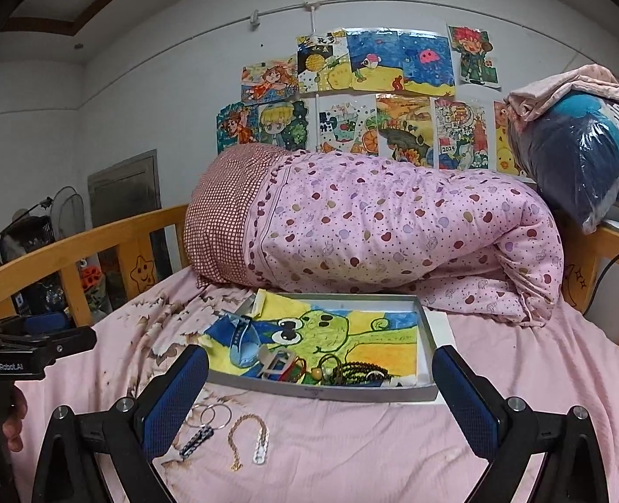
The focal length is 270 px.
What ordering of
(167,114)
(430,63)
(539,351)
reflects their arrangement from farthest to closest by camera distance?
(167,114) → (430,63) → (539,351)

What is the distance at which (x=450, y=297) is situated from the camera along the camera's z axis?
49.4cm

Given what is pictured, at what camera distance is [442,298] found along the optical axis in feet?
1.651

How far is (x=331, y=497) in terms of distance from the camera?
0.579 ft

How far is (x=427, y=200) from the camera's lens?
1.551 ft

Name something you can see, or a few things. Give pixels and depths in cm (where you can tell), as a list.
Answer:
- rolled pink spotted quilt (368, 224): 49.8 cm
- dark braided charm (196, 441): 24.2 cm
- grey tray (324, 392): 30.8 cm
- gold chain (231, 443)
- blue watch (242, 346): 40.2 cm

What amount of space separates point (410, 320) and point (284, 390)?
274mm

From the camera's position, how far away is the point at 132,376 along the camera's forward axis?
325mm

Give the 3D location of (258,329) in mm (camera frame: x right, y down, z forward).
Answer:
(-99, 149, 498)

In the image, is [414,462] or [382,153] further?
[382,153]

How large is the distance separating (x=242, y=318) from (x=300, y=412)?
0.170 meters

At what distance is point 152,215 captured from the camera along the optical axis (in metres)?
0.665

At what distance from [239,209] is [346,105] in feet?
2.700

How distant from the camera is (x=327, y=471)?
20.9cm

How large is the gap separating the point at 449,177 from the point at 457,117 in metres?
0.728

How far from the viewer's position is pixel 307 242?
52.6 centimetres

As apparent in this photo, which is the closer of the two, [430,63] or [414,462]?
[414,462]

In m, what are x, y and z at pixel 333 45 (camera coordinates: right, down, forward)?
(0.104, -1.008, 1.022)
